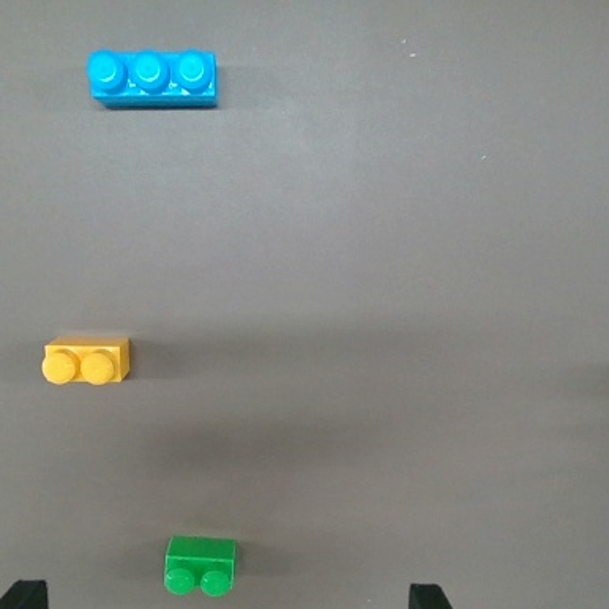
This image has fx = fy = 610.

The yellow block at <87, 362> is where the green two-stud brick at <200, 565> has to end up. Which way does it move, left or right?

left

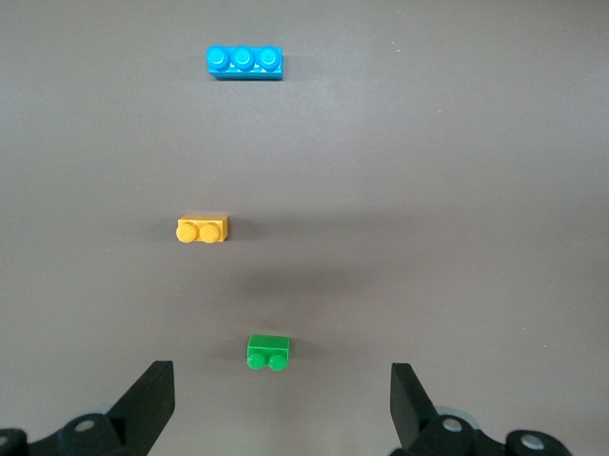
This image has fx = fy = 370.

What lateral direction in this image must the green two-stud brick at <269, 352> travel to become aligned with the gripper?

right

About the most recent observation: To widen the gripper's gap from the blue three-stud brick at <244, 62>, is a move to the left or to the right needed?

right

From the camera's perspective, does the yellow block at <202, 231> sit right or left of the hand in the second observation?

left

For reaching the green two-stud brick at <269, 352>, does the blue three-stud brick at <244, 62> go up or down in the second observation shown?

down

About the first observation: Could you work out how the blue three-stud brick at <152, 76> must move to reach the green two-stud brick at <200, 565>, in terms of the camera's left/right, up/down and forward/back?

right by 2.4 cm / down by 39.6 cm / forward by 10.6 cm

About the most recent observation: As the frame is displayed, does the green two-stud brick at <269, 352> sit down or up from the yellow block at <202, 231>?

down

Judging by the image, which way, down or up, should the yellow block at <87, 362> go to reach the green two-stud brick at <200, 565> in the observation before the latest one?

down

